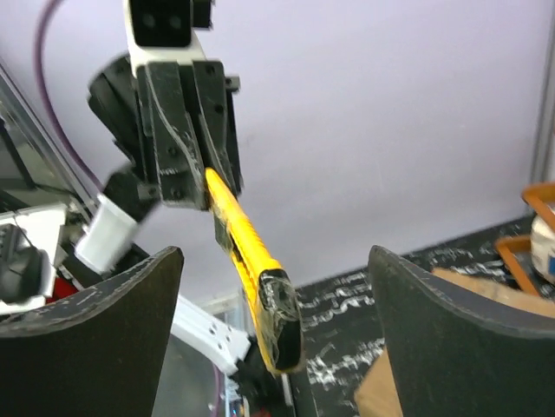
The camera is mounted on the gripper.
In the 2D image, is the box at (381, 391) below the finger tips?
yes

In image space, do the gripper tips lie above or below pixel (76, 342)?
above

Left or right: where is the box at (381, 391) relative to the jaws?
right

